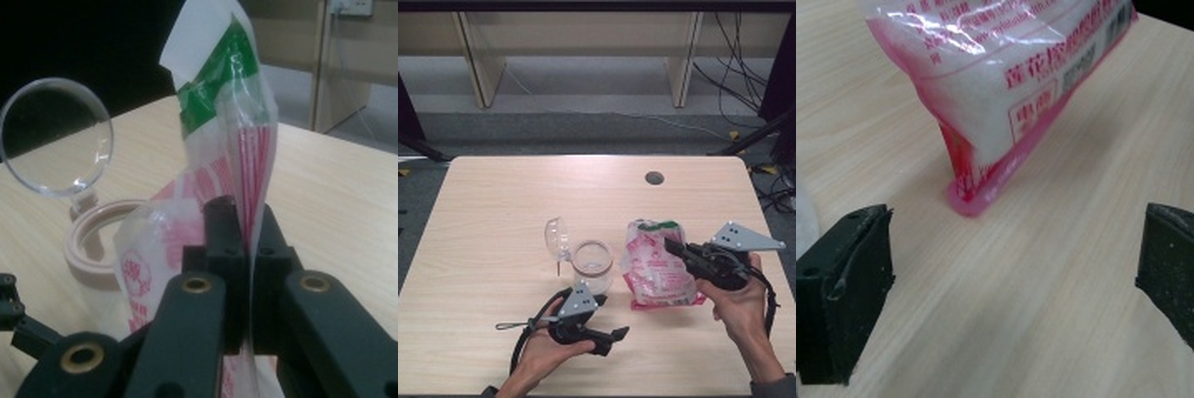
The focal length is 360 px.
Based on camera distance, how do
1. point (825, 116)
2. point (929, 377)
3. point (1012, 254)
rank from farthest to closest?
point (825, 116) > point (1012, 254) > point (929, 377)

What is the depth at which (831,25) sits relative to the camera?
0.881 ft

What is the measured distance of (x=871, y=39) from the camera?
0.26m

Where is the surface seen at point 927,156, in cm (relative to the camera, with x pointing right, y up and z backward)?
(-3.5, 2.2, -18.5)

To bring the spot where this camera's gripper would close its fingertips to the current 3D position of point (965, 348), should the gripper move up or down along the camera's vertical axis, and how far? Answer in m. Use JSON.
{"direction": "down", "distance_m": 0.045}

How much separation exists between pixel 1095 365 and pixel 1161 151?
147mm

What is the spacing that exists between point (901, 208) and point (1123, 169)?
12.5 centimetres

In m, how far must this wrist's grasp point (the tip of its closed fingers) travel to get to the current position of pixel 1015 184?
0.07

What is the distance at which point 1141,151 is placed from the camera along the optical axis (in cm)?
22.1

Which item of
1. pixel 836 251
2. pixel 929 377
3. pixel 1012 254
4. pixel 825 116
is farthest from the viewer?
pixel 825 116

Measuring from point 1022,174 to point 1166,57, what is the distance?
0.23 m

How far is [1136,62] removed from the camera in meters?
0.31

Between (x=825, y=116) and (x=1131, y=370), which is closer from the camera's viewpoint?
(x=1131, y=370)

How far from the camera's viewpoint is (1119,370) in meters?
0.13

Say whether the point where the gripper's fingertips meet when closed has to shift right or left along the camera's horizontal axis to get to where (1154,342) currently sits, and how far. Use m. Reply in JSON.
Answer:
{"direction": "right", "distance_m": 0.052}

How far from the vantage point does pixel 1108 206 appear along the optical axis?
0.18 metres

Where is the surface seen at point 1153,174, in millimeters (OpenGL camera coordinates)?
(90, 14, -206)

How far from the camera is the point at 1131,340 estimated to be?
0.444 ft

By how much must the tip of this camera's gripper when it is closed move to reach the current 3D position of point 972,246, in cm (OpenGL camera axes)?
(-1.8, -1.4, -4.0)

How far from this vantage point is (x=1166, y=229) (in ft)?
0.28

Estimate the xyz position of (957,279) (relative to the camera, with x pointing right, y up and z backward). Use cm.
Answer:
(-1.5, -3.2, -14.1)

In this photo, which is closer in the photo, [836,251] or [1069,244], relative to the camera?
[836,251]

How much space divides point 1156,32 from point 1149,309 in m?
0.32

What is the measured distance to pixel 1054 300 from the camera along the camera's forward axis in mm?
141

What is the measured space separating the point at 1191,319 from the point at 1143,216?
0.11 metres

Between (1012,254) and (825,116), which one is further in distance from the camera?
(825,116)
